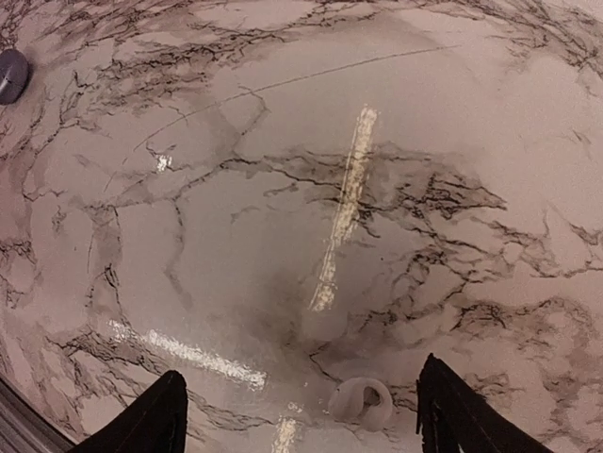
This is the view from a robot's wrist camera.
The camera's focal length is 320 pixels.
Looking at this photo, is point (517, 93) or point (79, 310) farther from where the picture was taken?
point (79, 310)
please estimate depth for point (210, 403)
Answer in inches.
5.5 in
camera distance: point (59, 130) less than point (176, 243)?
no
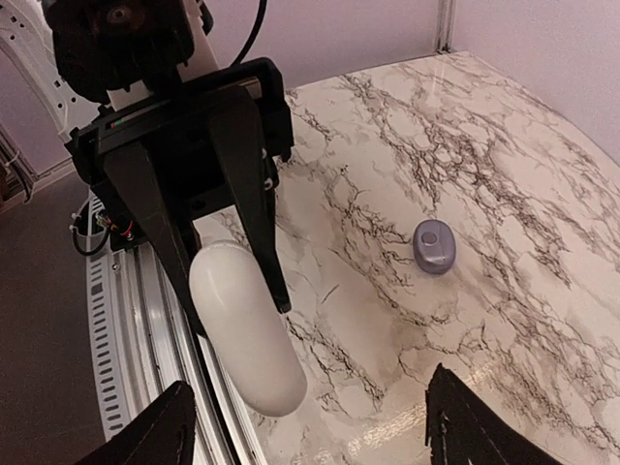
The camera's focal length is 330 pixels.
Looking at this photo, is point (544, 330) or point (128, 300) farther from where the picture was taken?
point (128, 300)
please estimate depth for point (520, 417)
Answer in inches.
9.4 in
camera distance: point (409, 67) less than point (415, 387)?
no
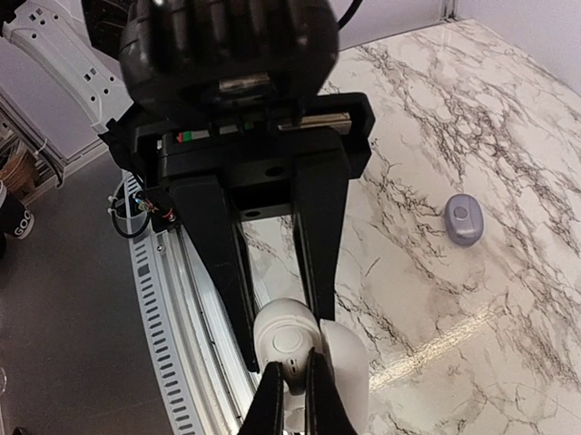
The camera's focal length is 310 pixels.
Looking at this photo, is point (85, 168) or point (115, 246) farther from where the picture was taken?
point (85, 168)
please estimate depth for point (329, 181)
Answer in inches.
4.4 in
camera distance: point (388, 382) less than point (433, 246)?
yes
